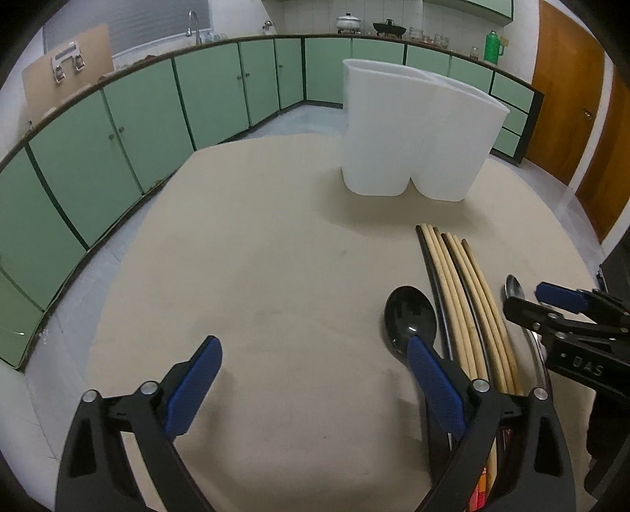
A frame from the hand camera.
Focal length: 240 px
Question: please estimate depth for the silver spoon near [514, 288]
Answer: 14.8 centimeters

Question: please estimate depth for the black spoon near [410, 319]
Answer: 13.5 centimeters

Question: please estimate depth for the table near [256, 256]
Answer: 18.2 centimeters

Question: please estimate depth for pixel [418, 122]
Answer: 15.2 centimeters

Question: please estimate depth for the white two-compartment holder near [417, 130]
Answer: 16.0 centimeters

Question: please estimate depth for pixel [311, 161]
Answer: 26.4 centimeters

